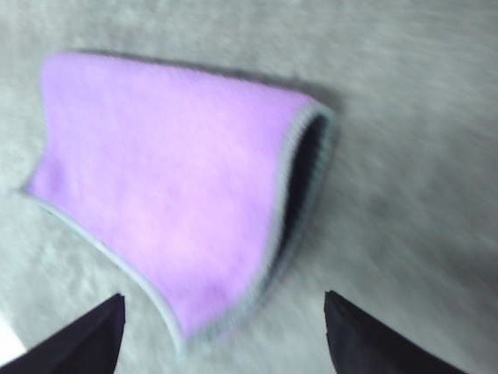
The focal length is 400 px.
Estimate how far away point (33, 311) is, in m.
0.345
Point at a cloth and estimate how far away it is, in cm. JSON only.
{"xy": [164, 203], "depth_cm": 22.0}
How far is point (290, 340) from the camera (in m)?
0.169
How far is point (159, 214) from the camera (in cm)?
22.3
